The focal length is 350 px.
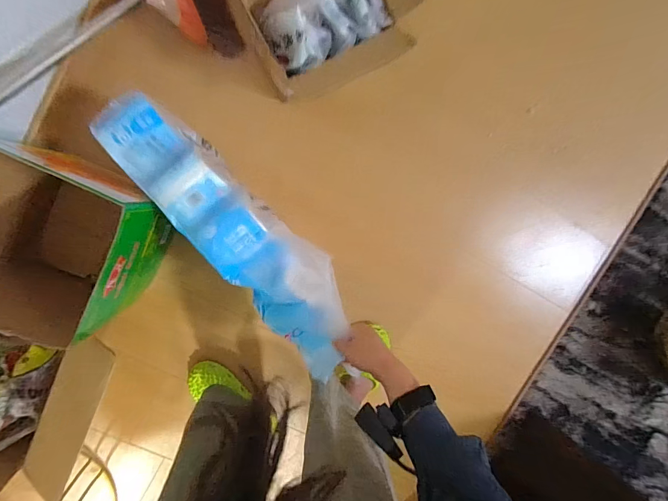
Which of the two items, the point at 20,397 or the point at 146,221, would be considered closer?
the point at 146,221

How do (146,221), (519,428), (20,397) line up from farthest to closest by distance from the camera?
(519,428)
(20,397)
(146,221)

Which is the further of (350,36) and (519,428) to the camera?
(519,428)

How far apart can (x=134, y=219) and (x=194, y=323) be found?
0.359m

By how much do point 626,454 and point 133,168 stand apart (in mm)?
1424

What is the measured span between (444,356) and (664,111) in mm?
852

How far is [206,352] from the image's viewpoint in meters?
0.821

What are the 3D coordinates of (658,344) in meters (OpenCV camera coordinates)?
(0.864, 0.251, 0.919)

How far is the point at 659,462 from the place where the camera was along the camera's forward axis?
99.3 cm

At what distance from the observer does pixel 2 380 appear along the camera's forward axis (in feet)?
2.061

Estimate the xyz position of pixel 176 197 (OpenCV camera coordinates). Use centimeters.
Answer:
(-27.0, -9.1, 59.2)

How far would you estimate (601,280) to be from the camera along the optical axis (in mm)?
912

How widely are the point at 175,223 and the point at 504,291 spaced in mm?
795

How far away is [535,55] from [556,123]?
184 millimetres

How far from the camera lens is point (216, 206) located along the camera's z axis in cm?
60.5

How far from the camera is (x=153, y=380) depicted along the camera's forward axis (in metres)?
0.842

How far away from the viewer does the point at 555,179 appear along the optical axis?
2.864 ft

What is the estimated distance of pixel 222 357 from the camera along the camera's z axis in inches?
32.72

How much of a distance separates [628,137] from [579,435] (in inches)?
31.47

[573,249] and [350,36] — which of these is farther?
[573,249]

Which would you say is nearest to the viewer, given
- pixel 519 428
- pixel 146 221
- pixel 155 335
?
pixel 146 221

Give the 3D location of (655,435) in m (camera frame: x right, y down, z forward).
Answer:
(0.920, 0.528, 0.988)

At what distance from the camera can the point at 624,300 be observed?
91.2 centimetres
